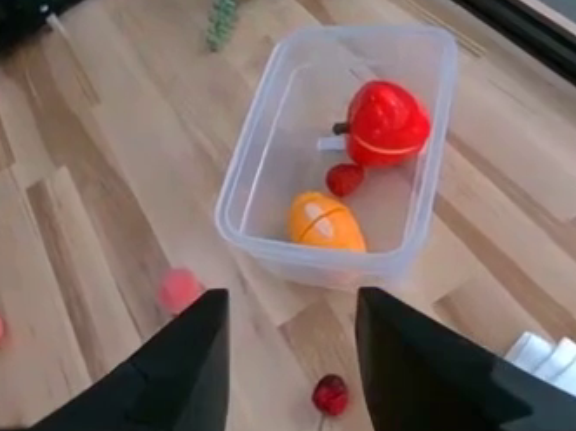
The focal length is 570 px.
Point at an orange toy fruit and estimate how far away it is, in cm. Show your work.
Pixel: (322, 219)
Opposite edges: (289, 215), (359, 227)
Span in pixels = √((359 - 289)² + (227 - 215)²) = 71 px
Actual span ≈ 4.7 cm
Distance = focal length × actual span / span in pixels = 570 × 4.7 / 71 = 37.7 cm
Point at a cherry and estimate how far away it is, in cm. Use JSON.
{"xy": [329, 393], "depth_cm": 33.6}
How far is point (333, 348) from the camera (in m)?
0.362
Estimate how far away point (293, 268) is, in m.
0.359
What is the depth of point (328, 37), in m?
0.388
